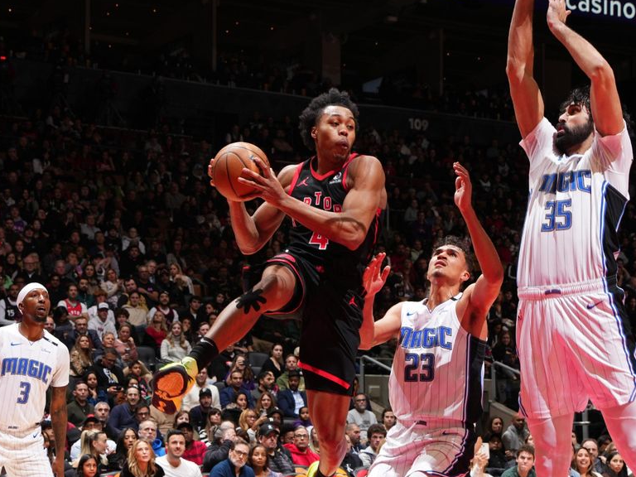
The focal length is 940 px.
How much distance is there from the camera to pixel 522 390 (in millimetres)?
4658

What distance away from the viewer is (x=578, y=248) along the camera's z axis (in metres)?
4.53

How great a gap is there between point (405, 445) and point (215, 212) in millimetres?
13454

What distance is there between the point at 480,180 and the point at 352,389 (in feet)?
60.9

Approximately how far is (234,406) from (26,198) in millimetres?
5891

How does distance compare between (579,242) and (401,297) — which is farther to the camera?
(401,297)

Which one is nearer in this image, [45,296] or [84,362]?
[45,296]

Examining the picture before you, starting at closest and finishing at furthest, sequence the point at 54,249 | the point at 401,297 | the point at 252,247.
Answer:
the point at 252,247
the point at 54,249
the point at 401,297

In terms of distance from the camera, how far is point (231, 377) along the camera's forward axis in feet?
41.6

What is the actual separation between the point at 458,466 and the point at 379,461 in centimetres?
49

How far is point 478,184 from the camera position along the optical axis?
23493 millimetres

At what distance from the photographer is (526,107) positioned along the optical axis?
5006 millimetres

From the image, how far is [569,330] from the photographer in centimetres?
444

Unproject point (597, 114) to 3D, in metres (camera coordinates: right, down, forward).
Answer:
(1.36, -0.60, 4.56)

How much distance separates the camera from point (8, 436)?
26.0 ft

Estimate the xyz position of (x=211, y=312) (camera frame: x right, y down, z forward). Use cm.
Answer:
(-162, 113, 1424)

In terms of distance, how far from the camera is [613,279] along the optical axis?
4568 millimetres

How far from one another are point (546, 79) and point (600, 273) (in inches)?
1055

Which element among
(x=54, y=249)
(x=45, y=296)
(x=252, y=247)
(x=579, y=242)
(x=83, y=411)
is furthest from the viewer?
(x=54, y=249)

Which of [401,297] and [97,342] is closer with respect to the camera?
[97,342]

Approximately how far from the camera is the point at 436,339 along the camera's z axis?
18.9 ft

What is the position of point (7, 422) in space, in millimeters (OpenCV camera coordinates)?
(-2625, 1559, 7927)

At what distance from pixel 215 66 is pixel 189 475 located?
17276mm
